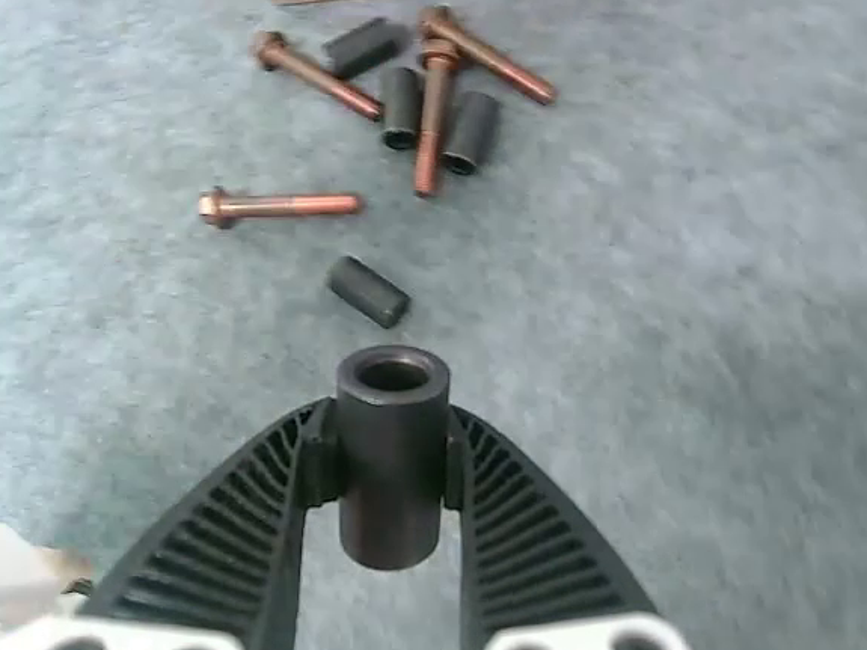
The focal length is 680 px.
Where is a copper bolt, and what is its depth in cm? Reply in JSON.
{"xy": [438, 23], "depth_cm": 32.6}
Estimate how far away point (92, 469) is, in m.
0.30
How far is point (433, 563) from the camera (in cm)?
27.1
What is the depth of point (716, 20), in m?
0.32
